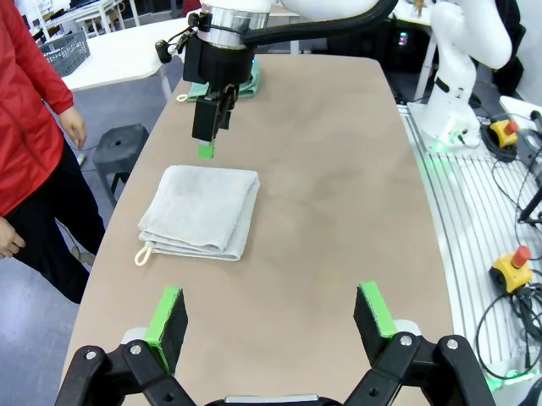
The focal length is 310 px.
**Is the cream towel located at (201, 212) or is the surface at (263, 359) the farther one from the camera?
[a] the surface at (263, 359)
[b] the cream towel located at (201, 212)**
b

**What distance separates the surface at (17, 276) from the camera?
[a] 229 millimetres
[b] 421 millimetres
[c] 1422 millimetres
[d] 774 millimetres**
c

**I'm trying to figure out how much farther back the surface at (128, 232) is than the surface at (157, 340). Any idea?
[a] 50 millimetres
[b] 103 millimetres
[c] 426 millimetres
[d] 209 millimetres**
c

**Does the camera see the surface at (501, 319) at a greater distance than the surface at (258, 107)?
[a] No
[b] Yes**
a

